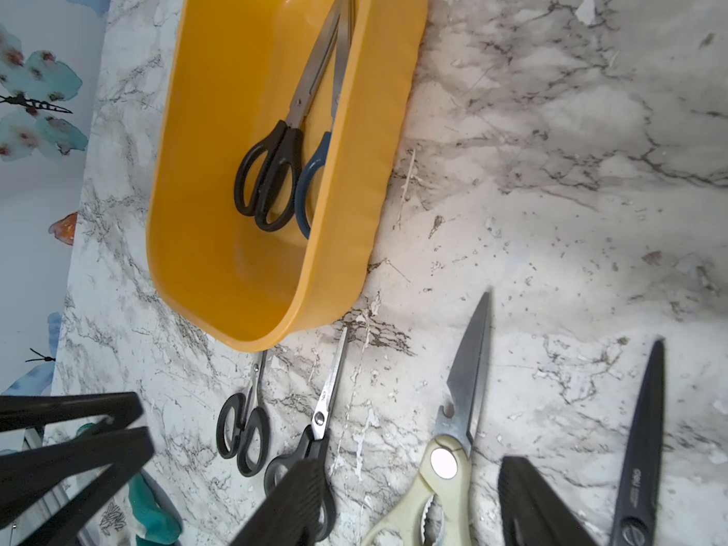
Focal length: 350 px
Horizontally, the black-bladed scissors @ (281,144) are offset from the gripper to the left.
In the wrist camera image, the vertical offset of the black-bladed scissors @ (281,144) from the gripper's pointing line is 6.0cm up.
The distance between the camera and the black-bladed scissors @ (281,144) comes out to 24.6cm.
